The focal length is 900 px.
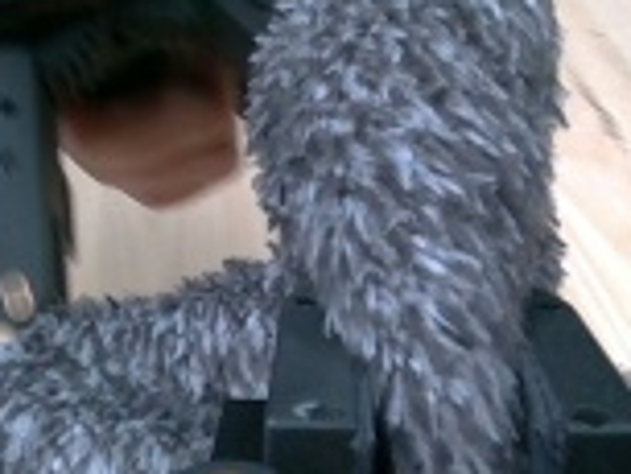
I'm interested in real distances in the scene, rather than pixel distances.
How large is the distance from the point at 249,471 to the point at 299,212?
2.9 cm

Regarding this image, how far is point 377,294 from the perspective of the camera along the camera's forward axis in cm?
8.4

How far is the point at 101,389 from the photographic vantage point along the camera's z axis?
9.3 cm

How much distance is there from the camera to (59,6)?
16.6cm

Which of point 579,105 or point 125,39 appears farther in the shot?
point 579,105

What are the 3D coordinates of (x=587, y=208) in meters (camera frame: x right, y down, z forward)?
(0.106, -0.011, 0.348)

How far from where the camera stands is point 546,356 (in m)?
0.08

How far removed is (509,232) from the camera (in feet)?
0.29

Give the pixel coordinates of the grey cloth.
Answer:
(414, 224)

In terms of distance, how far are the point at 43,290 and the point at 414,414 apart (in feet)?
0.27

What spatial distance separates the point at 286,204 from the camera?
92 mm

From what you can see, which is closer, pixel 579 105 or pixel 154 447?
pixel 154 447

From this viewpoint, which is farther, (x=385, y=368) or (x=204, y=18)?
(x=204, y=18)

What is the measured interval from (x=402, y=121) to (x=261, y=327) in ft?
0.09

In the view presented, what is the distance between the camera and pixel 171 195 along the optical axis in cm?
24.6

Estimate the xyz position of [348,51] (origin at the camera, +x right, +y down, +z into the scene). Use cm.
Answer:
(0.3, -1.8, 9.1)

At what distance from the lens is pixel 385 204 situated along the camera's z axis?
0.09 m
